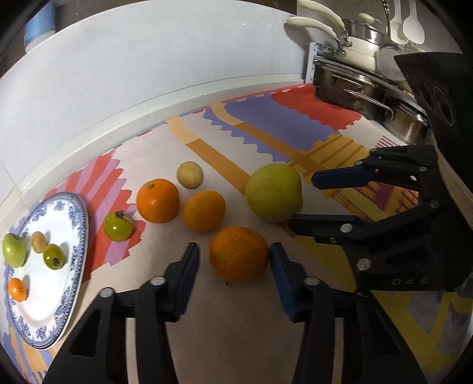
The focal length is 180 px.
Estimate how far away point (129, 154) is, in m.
0.235
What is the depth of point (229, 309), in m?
0.112
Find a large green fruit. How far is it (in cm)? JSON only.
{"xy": [273, 191], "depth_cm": 13.0}
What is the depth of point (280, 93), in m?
0.376
